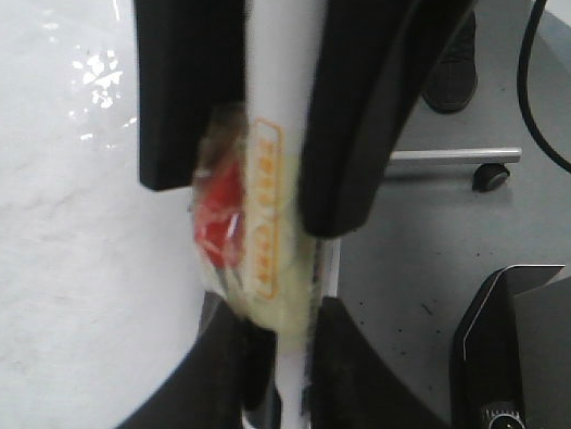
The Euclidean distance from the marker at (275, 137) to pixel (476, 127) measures 119.9 cm.
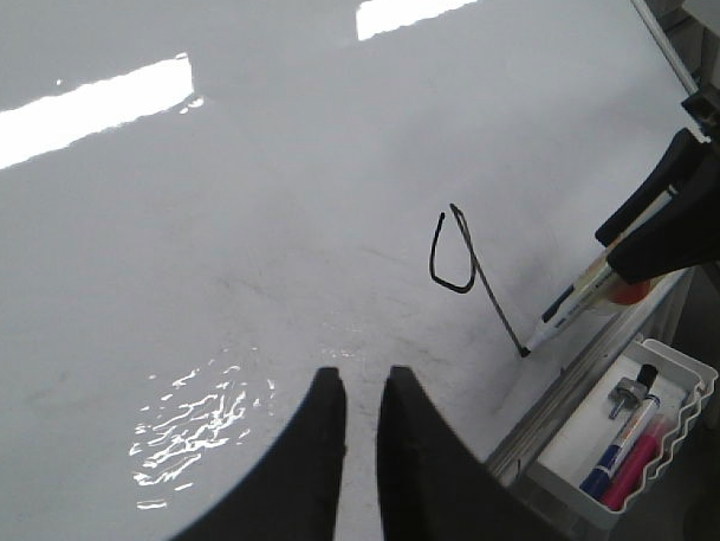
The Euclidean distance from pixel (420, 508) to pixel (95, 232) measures 22.3 cm.
